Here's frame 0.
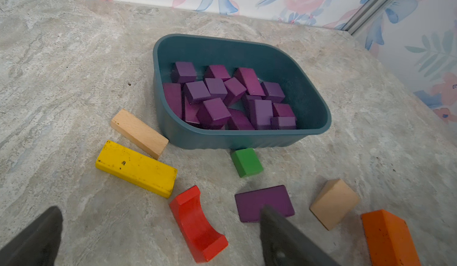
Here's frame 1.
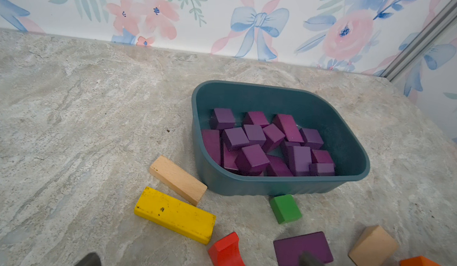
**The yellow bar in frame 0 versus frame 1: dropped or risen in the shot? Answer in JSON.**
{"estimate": "risen"}

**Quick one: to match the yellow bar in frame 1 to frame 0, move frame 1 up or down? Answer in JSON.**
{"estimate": "up"}

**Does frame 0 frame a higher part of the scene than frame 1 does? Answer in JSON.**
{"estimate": "no"}

